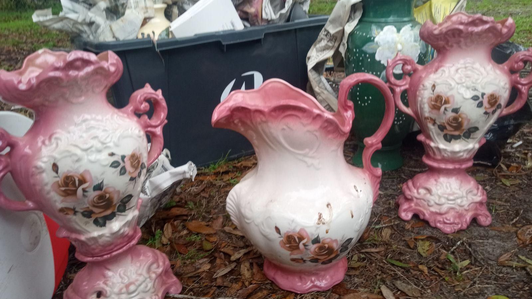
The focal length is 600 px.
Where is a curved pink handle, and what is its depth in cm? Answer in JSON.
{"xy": [382, 129], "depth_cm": 88.0}
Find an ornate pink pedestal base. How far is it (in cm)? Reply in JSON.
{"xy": [126, 277], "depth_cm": 85.5}
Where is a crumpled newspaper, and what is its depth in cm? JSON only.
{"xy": [161, 184], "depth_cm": 99.8}
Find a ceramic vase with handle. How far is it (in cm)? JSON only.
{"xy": [301, 180], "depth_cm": 82.4}
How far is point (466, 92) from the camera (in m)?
0.930
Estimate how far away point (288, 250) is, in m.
0.828
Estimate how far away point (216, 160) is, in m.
1.324
